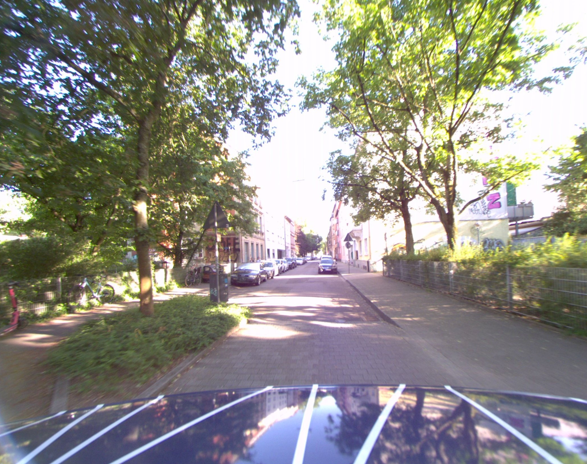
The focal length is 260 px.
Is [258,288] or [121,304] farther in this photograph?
[258,288]

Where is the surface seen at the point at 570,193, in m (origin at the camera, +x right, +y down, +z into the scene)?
(20.55, -2.88, 17.57)

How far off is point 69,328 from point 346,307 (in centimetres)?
799

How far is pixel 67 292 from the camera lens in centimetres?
980

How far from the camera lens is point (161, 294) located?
13.0 m

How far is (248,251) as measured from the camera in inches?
1124

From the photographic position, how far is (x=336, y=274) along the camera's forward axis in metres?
23.3

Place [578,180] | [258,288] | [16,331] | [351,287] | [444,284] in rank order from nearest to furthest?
[16,331], [444,284], [351,287], [258,288], [578,180]

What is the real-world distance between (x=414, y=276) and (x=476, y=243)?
12953 millimetres

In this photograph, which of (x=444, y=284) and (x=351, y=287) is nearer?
(x=444, y=284)

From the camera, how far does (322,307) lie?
8713mm

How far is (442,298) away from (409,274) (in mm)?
4431

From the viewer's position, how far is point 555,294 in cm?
412

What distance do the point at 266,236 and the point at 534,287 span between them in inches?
1331

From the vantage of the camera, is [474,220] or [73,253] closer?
[73,253]

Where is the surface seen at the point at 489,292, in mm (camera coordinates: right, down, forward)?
(4960, 1502, 5960)

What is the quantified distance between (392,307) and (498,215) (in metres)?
18.6

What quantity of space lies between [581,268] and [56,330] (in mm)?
11642

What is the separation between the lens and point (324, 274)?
24.0 meters

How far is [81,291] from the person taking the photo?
901cm

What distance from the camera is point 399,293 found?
389 inches

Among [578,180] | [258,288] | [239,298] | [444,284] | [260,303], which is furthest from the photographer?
[578,180]

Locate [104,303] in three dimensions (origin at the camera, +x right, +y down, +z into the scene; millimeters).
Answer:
(-6864, 2661, 9916)
